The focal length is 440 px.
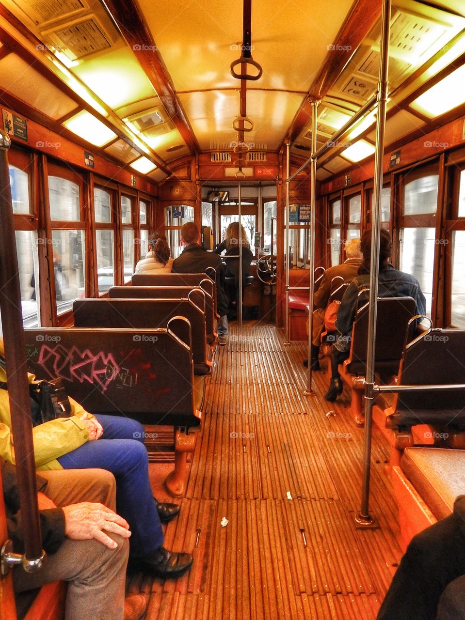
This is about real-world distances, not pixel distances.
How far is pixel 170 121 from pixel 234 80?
1276 mm

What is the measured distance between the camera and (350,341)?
338 cm

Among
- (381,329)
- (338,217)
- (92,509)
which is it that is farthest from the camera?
(338,217)

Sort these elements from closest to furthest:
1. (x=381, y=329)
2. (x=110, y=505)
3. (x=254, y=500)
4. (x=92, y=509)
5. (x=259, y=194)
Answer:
(x=92, y=509) → (x=110, y=505) → (x=254, y=500) → (x=381, y=329) → (x=259, y=194)

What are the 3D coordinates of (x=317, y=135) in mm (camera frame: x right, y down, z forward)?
(1035, -2119, 5340)

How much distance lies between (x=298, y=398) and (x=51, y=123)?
2902 mm

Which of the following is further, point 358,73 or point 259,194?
point 259,194

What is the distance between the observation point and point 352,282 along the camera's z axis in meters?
3.21

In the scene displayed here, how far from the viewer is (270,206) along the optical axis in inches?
354

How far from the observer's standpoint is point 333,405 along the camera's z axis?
146 inches

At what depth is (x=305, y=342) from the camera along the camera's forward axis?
5.65 metres

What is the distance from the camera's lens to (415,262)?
157 inches

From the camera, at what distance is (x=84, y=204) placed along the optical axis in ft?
13.5

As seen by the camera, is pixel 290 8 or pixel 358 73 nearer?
pixel 290 8

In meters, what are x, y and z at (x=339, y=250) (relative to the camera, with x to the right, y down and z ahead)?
(1.62, -0.91, 6.68)

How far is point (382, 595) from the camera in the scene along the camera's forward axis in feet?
5.62

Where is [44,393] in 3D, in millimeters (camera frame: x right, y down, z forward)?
(-694, 309, 1629)

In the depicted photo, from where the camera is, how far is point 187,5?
238 centimetres

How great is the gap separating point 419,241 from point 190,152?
12.8 feet

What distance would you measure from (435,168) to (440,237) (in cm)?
58

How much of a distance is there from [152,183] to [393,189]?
3809 mm

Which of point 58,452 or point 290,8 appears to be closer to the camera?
point 58,452

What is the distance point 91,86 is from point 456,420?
10.6ft
